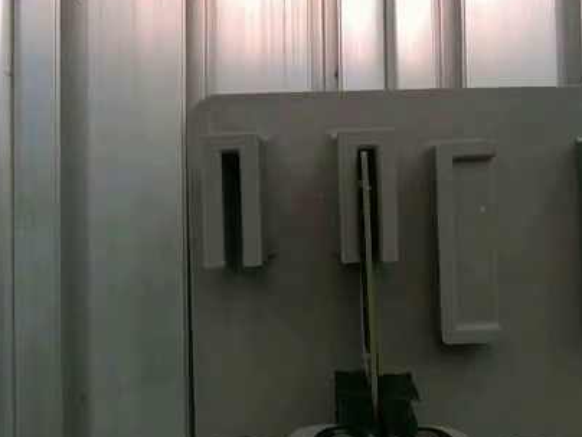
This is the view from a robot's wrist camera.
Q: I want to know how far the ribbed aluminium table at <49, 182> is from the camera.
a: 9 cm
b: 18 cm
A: b
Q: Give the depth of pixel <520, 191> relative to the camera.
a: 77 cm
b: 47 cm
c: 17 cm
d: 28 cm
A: c
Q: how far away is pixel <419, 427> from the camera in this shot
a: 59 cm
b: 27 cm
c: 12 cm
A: c
